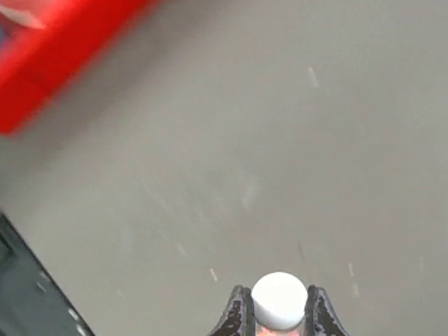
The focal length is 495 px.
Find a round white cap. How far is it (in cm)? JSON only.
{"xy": [280, 298], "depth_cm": 13.1}
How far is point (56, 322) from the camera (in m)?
0.415
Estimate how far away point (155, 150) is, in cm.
43.4
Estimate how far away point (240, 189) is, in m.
0.414
